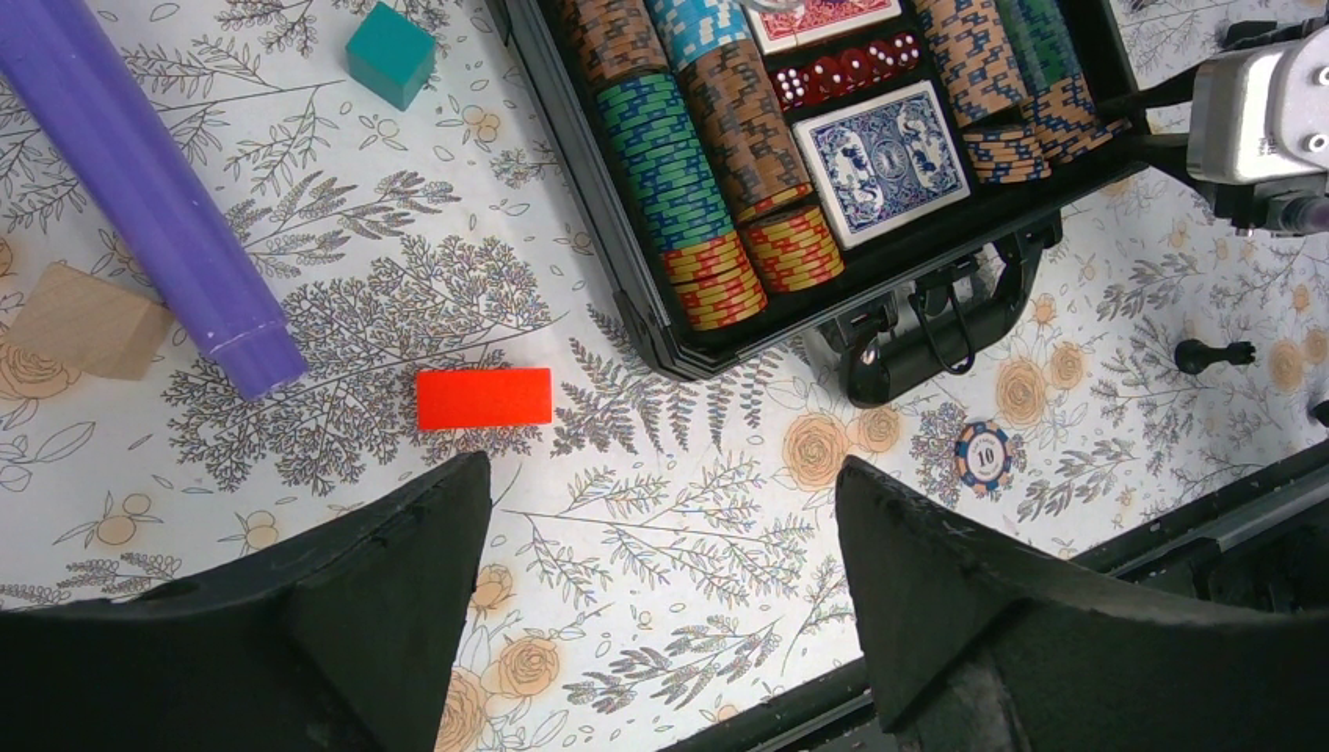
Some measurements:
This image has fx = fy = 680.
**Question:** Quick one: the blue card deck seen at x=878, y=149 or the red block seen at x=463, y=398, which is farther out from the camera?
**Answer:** The farther one is the blue card deck.

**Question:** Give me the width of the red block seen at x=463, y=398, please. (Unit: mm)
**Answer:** 24 millimetres, roughly.

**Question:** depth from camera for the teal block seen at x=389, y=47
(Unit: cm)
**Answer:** I'd say 26.2 centimetres.

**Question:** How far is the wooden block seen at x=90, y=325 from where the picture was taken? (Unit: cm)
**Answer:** About 22.2 centimetres.

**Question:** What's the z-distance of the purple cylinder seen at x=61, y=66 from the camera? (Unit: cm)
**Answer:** 22.1 centimetres.

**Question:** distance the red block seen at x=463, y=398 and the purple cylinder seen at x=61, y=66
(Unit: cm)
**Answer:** That's roughly 17.0 centimetres.

